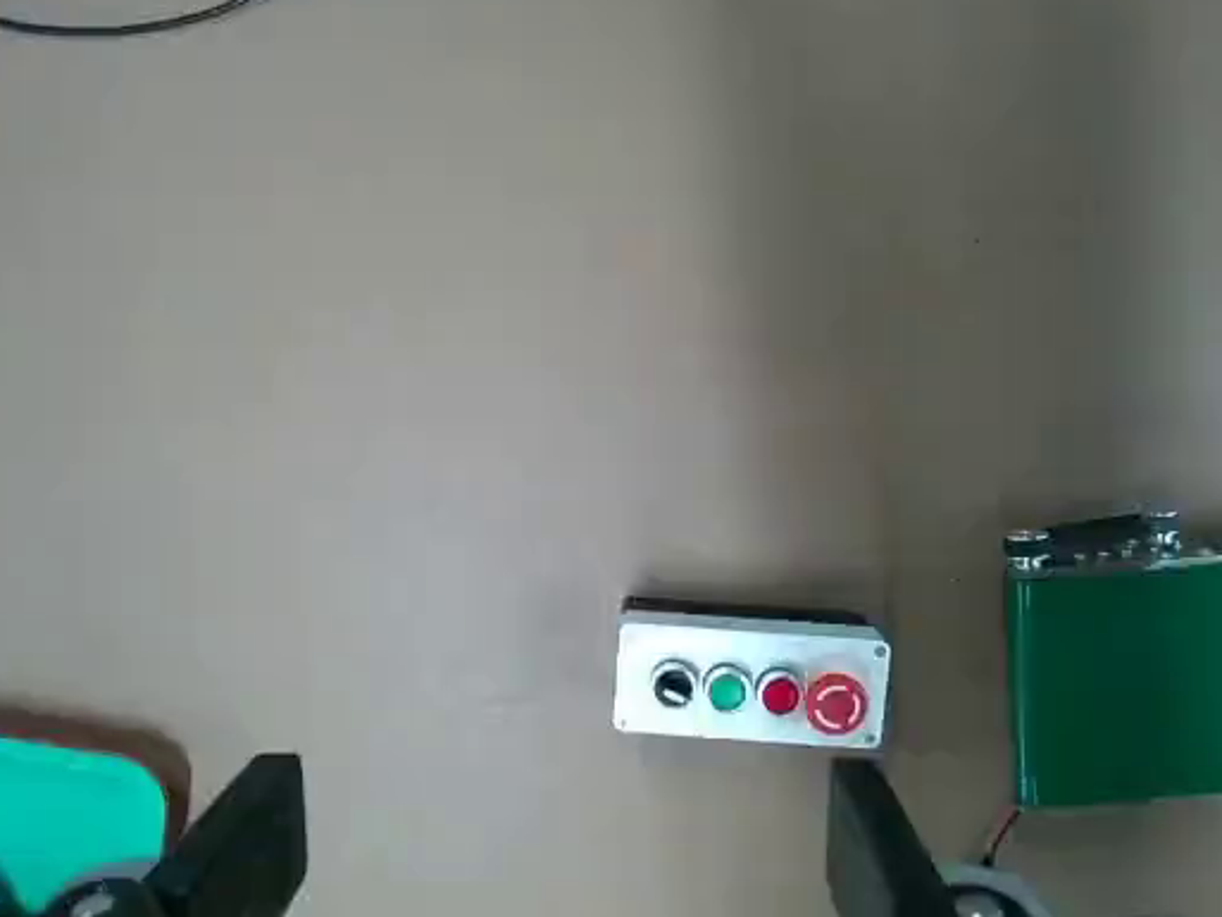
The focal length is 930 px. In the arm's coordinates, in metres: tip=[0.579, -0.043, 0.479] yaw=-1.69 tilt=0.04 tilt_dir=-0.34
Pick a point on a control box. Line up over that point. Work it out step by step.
Control box: at (753, 699)
Going straight down, the gripper lands at: (614, 487)
Error right in the picture ≈ 0.087 m
Error up in the picture ≈ -0.126 m
Picture right, in the arm's axes = (cos(yaw), sin(yaw)) = (cos(-1.69), sin(-1.69)) = (-0.119, -0.993)
Picture up, in the arm's axes = (-sin(yaw), cos(yaw)) = (0.993, -0.119)
Move = error right × picture right + error up × picture up = 0.087 × (-0.119, -0.993) + (-0.126) × (0.993, -0.119) = (-0.135, -0.071) m
Target = tip + move = (0.579, -0.043) + (-0.135, -0.071) = (0.444, -0.114) m
Distance to move = √((-0.135)² + (-0.071)²) = 0.153 m
Lined up to begin with (within 0.02 m)? 0.153 ≥ 0.02, so no
